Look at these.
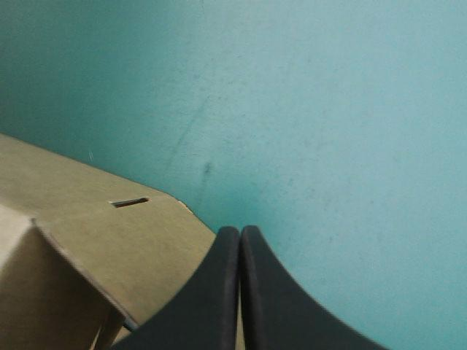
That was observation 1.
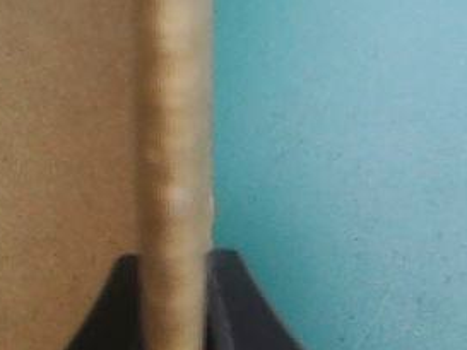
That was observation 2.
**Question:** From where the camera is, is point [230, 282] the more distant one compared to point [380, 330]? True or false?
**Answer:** False

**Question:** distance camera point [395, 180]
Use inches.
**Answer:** Maybe 14.2 in.

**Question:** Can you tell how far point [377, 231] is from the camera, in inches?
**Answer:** 14.0 in or so.

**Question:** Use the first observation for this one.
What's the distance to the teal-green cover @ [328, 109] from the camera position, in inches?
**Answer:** 11.6 in or so.

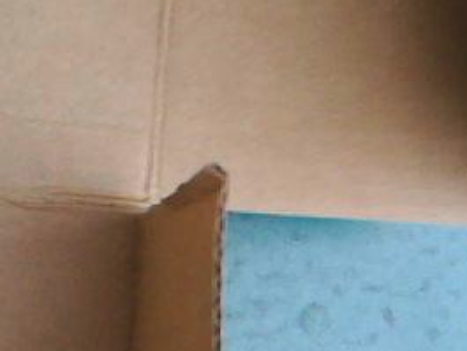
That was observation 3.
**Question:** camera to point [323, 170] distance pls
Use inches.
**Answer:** About 9.5 in from the camera.

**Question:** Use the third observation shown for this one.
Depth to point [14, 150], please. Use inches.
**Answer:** Roughly 8.4 in from the viewpoint.

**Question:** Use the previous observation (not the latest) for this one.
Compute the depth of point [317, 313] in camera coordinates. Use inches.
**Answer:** Around 13.8 in.

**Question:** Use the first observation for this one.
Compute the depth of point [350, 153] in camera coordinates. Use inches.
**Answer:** It's 11.4 in away.

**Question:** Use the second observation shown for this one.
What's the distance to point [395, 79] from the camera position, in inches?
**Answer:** It's about 14.6 in away.

